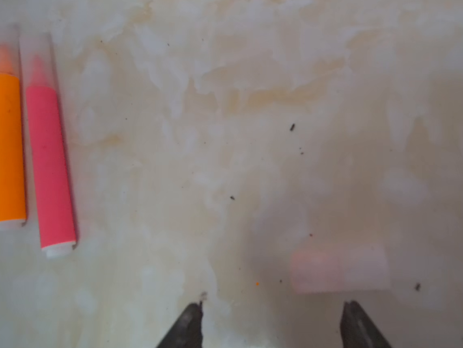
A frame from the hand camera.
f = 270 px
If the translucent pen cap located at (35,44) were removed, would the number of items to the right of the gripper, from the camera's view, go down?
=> no
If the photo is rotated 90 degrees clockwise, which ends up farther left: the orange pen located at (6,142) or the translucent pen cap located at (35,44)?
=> the orange pen
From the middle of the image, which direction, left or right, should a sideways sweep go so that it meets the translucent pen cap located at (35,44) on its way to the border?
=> left
